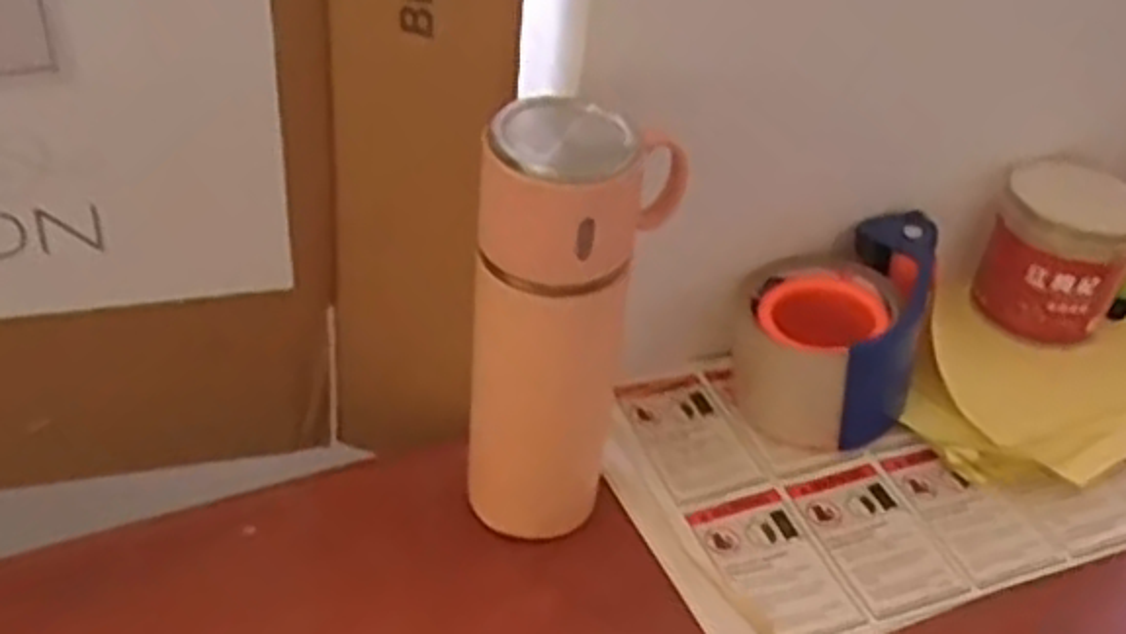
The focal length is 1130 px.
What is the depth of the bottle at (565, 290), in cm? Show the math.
Edge pixels: (602, 108), (481, 523)
True size ≈ 19.9 cm
Apparent size = sqrt((602 - 481)^2 + (523 - 108)^2) = 432 px
Depth = focal length * true size / apparent size = 1130 * 19.9 / 432 = 52.1 cm
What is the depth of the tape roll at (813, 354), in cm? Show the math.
Edge pixels: (814, 256), (814, 449)
True size ≈ 11.0 cm
Apparent size = 449 - 256 = 193 px
Depth = focal length * true size / apparent size = 1130 * 11.0 / 193 = 64.4 cm
